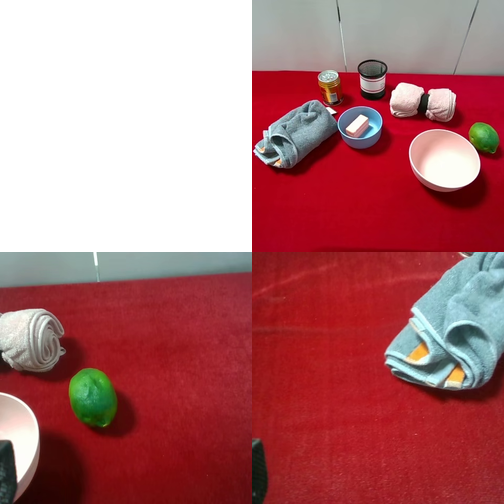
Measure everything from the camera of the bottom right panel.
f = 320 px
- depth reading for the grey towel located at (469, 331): 13.5 in
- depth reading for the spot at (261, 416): 15.4 in
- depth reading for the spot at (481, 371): 13.8 in
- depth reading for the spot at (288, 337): 17.5 in
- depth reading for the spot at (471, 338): 13.7 in
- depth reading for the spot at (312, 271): 19.8 in
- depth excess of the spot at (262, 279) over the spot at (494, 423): 5.1 in
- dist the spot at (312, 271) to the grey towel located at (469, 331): 11.1 in
